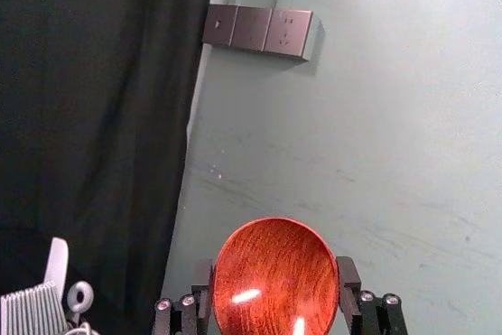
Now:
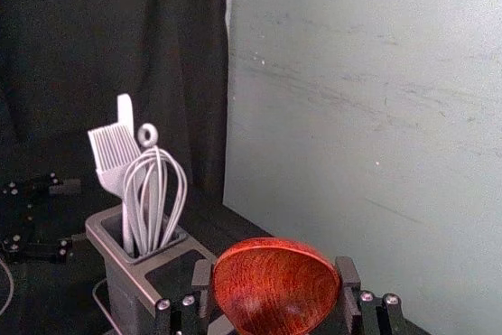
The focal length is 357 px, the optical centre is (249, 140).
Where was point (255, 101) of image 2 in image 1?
[206, 214]
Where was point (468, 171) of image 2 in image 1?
[421, 321]
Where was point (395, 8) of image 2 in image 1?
[354, 147]
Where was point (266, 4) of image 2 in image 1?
[230, 121]
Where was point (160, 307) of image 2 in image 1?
on the gripper
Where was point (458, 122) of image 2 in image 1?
[411, 267]
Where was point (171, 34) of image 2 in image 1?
[130, 136]
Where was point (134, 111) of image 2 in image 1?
[72, 211]
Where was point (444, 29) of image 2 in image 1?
[398, 174]
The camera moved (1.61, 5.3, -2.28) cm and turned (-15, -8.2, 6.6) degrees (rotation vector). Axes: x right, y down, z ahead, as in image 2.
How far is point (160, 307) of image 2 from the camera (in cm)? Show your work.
Match in image 1: it moves with the camera, so can't triangulate
Depth ≈ 13.1 cm
